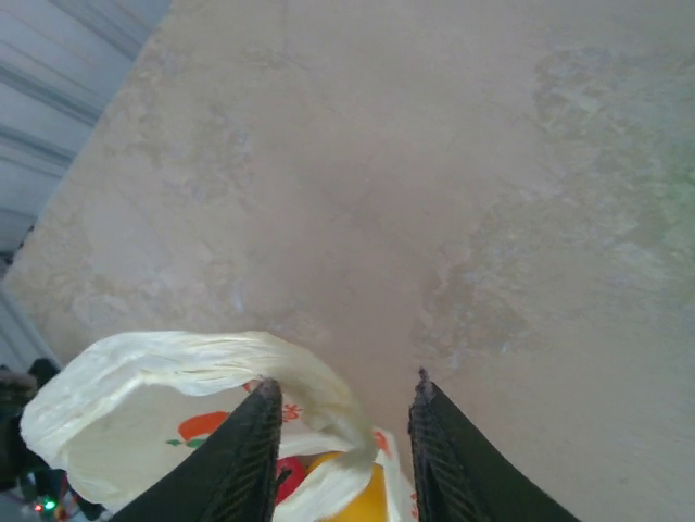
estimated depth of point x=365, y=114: 42.3 cm
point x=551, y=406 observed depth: 32.8 cm
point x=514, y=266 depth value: 35.3 cm
